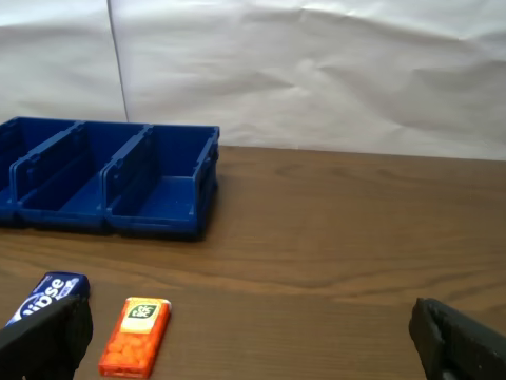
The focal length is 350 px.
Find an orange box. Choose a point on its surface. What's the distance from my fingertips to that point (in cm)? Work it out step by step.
Where the fingertips would meet: pixel (255, 299), depth ~ 9.9 cm
Orange box: pixel (128, 357), depth ~ 25.1 cm
Forward = object depth - fingertip depth = 25.1 - 9.9 = 15.2 cm
Right of the fingertips ~ -9.3 cm
Down from the fingertips ~ 8.9 cm
Total distance = sqrt(forward**2 + right**2 + down**2) = sqrt(15.2**2 + (-9.3)**2 + 8.9**2) = 19.9 cm
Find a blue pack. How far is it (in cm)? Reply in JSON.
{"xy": [60, 284], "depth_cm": 29.7}
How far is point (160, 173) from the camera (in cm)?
50.3
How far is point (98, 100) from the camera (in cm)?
59.8
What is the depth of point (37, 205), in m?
0.393
